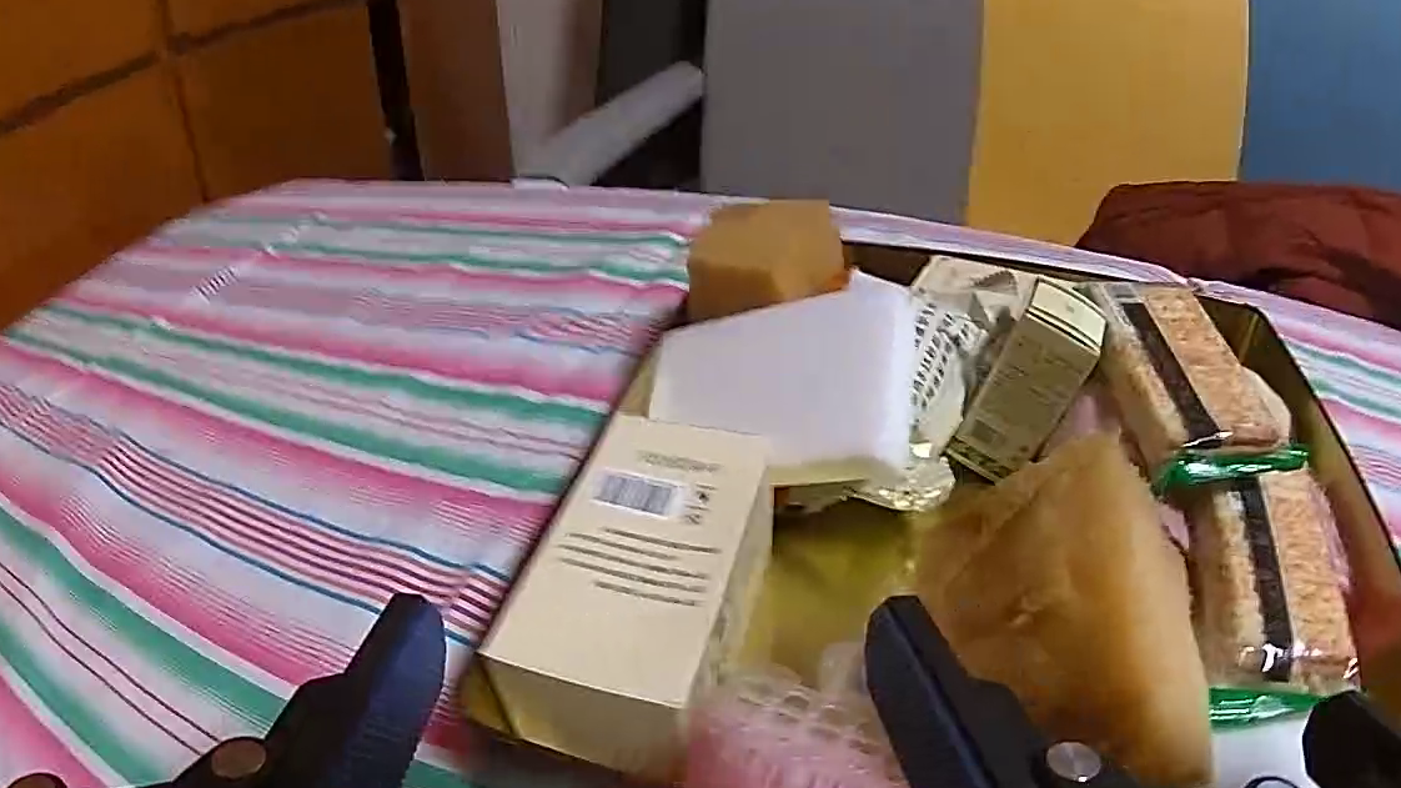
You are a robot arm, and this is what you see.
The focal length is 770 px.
Q: For a narrow frame that holds only half the photo, right or left, which half should go in so the part of the rust-red cloth at (1263, 234) is included?
A: right
Q: Left or right: which direction should I push the rust-red cloth at (1263, 234) to close its gap with the photo's centre line?
A: left
